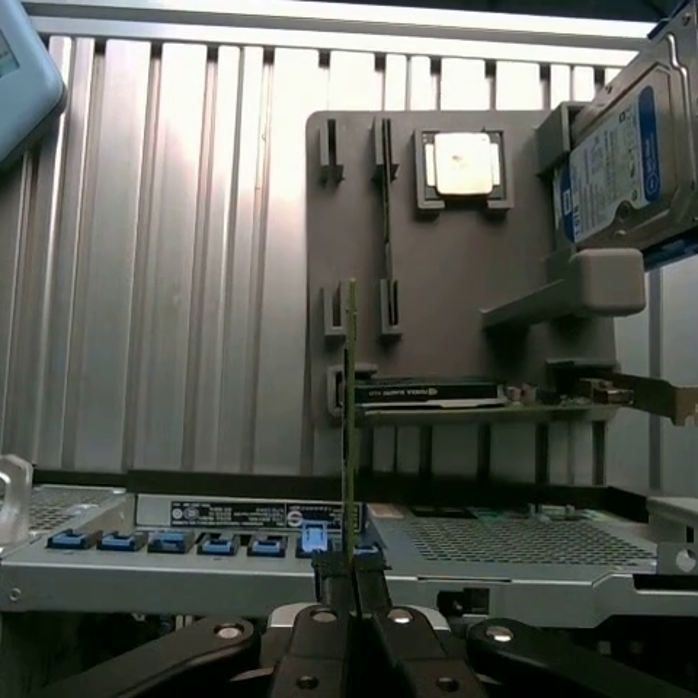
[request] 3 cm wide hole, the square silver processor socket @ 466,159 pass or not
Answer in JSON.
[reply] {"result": false}
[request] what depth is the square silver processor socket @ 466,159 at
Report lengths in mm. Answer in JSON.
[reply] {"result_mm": 379}
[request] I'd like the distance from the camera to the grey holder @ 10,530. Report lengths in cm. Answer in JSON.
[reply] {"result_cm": 23.7}
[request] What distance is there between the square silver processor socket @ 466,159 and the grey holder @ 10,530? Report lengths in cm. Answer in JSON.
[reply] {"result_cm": 33.5}
